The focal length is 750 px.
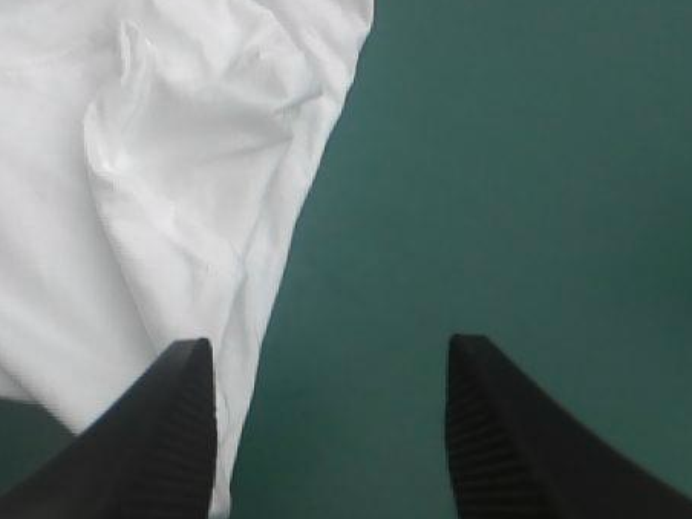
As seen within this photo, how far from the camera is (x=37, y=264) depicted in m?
0.361

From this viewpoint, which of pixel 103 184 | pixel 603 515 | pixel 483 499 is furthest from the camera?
pixel 103 184

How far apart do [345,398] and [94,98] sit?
198 millimetres

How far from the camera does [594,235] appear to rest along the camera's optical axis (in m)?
0.410

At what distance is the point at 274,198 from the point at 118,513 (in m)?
0.315

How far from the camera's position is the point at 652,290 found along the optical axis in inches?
16.10

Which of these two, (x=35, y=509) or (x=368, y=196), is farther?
(x=368, y=196)

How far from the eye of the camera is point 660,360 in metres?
0.403

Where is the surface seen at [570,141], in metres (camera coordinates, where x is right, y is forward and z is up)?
(0.123, 0.418, 0.065)

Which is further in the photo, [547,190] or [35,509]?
[547,190]

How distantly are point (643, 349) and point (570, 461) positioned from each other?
1.126 feet

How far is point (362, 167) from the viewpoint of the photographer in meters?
0.398

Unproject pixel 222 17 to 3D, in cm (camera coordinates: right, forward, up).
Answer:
(-6.7, 39.9, 13.1)

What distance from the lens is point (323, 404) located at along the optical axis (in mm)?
374

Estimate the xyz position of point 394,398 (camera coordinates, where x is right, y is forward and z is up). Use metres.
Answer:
(0.023, 0.380, -0.068)

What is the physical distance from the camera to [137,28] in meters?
0.392

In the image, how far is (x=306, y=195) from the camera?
39.0 cm

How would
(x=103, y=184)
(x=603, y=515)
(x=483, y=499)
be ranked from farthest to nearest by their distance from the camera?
(x=103, y=184), (x=483, y=499), (x=603, y=515)

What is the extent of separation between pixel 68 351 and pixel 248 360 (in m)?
0.084

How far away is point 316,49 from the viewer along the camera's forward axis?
1.321ft

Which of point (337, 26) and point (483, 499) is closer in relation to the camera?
point (483, 499)

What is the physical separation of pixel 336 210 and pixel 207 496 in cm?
28.2

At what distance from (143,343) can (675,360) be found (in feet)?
0.881
